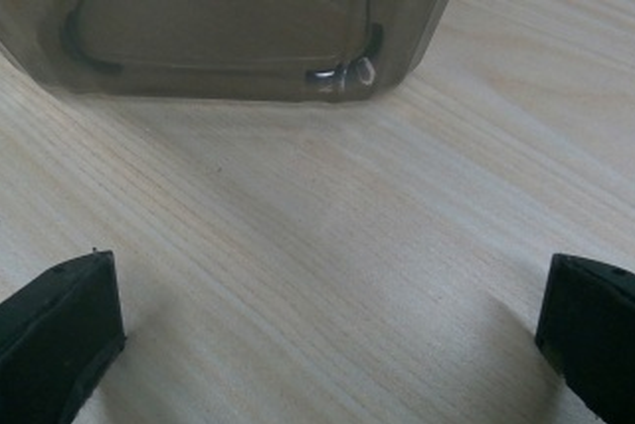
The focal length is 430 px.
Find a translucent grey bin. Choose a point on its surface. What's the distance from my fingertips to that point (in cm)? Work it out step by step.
Where the fingertips would meet: at (324, 262), depth ≈ 11.2 cm
Translucent grey bin: at (273, 50), depth ≈ 14.0 cm
Forward = object depth - fingertip depth = 14.0 - 11.2 = 2.8 cm
Right of the fingertips ≈ -1.4 cm
Down from the fingertips ≈ -6.7 cm
Straight-line distance = √(forward² + right² + down²) = √(2.8² + (-1.4)² + (-6.7)²) = 7.4 cm
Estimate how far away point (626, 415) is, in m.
0.067
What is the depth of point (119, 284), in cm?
10.4
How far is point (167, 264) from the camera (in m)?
0.107
